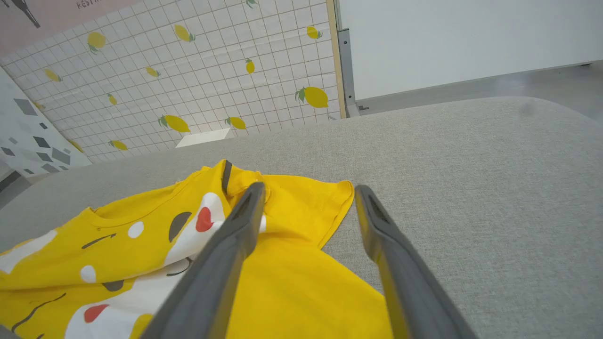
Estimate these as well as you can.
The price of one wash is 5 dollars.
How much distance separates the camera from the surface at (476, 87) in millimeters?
Approximately 1012 mm.
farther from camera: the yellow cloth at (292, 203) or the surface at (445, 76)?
The surface at (445, 76).
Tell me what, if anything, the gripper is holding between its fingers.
The gripper isn't holding anything between its fingers.
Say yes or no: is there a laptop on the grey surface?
No, there is no laptop on the grey surface.
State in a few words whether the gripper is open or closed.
It is open.
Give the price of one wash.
One wash costs 5 dollars.
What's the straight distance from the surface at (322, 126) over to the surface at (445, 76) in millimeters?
Approximately 892 mm.
